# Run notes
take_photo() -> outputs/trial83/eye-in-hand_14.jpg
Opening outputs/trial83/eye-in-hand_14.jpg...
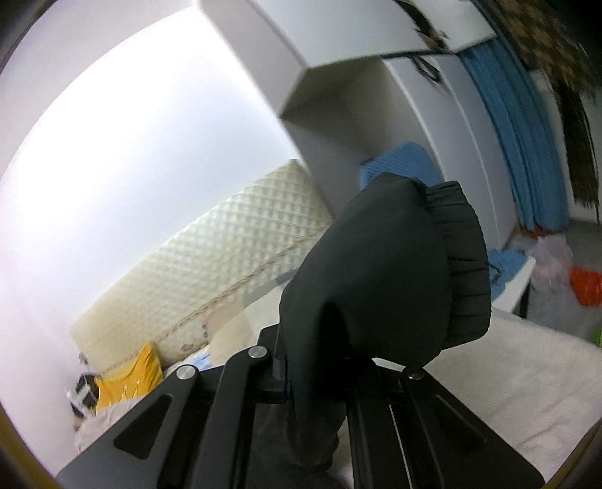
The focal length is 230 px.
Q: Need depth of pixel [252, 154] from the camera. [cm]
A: 106.4
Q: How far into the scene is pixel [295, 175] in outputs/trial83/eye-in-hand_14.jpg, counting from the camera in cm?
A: 105.0
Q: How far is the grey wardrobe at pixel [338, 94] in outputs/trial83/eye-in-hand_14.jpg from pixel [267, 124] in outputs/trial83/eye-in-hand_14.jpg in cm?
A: 41.2
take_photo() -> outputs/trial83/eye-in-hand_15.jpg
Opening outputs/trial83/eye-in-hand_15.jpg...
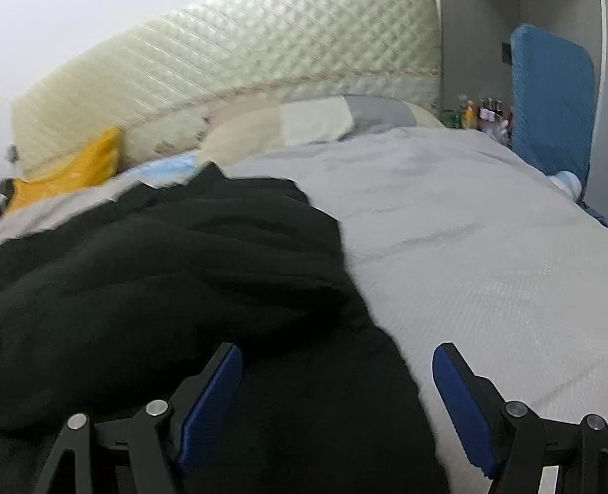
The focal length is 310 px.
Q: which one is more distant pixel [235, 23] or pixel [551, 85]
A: pixel [235, 23]
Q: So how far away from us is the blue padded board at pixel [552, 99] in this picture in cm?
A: 51.6
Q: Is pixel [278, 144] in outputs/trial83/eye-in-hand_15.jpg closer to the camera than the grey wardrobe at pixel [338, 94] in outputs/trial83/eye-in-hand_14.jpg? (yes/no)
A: yes
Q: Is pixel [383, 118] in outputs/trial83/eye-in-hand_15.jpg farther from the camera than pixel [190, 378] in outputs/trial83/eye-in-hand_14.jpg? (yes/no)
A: yes
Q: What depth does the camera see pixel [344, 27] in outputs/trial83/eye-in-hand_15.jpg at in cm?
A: 77.4
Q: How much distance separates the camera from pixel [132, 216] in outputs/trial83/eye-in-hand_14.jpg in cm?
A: 95.5
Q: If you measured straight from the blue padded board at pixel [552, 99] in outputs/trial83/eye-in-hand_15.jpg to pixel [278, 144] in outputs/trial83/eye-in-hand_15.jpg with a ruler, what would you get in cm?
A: 71.9
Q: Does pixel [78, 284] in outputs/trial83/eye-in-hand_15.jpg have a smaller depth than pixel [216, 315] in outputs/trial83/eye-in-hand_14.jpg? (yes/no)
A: yes
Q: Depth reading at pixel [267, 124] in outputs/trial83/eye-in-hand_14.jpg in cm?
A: 106.1
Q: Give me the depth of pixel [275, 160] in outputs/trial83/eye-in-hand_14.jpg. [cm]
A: 109.6
